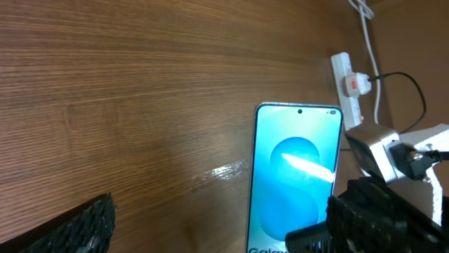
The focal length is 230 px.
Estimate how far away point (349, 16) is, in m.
0.65
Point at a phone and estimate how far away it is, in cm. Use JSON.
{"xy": [297, 127], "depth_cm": 14.4}
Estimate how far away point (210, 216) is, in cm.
25.4
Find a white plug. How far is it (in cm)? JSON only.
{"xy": [358, 84], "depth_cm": 47.5}
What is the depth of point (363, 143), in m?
0.17
